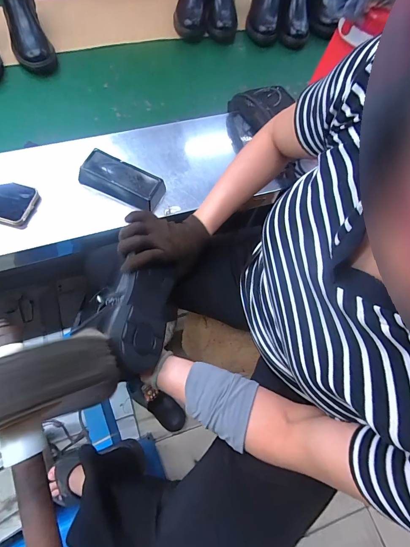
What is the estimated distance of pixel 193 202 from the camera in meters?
0.58

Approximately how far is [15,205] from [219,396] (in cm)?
46.9

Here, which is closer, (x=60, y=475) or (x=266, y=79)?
(x=60, y=475)

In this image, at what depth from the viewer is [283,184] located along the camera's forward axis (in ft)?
2.04

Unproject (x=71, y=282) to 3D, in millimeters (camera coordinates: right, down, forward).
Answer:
(-587, 33, 1255)

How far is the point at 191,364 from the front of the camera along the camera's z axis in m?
0.46

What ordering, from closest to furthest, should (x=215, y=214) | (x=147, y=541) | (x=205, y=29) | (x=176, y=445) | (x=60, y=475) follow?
(x=147, y=541) → (x=215, y=214) → (x=60, y=475) → (x=205, y=29) → (x=176, y=445)

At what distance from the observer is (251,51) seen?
825 millimetres

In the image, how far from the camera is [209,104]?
764mm

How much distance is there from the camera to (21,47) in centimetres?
62.2

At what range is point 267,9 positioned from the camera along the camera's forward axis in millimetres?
830

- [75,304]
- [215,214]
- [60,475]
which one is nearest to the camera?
[215,214]

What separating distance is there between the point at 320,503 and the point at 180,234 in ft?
1.31

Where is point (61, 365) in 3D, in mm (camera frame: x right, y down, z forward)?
(-152, 94, 307)

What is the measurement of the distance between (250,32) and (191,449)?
1363 millimetres

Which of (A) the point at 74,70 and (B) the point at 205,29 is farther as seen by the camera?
(B) the point at 205,29

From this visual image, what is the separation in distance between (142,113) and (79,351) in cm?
58.0

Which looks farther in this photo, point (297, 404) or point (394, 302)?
point (297, 404)

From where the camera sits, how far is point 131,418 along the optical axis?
1.11m

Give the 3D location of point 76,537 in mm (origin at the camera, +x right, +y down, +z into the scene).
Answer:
(-236, 472, 557)

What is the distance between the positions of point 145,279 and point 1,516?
0.72m

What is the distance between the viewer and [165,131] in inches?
24.87

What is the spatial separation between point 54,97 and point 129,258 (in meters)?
0.50
